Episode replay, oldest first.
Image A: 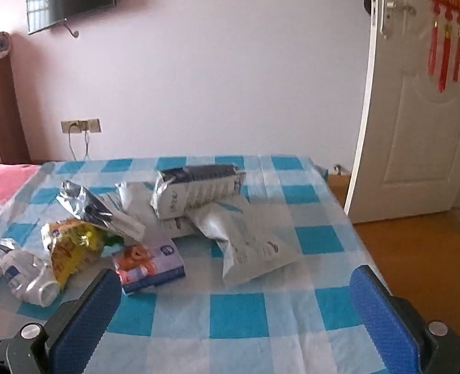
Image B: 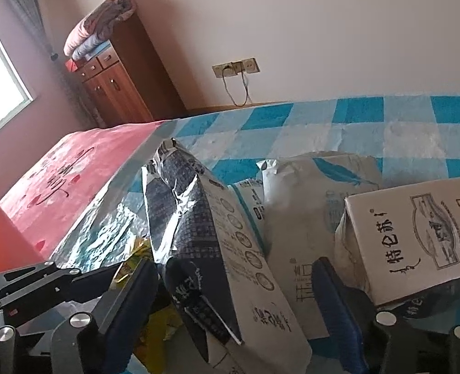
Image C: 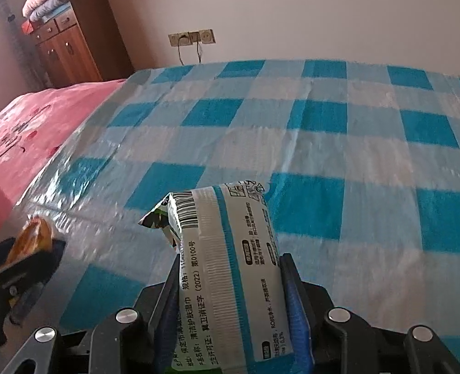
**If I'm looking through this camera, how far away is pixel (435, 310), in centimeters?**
12.0

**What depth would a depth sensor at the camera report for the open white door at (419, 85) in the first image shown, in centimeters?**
91.6

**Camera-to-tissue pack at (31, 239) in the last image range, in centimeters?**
14.4

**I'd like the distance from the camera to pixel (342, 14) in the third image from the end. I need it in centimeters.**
115.2

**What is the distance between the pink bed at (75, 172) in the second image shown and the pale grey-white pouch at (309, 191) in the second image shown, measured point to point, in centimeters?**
92.5

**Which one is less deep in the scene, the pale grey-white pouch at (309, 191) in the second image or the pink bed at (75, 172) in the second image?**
pale grey-white pouch

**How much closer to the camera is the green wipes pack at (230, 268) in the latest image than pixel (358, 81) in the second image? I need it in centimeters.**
115.1

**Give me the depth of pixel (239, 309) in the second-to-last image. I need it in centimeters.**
9.3

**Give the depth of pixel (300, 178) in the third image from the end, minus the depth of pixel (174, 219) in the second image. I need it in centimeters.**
39.5

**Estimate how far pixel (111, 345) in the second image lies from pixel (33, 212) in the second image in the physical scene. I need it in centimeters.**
99.0

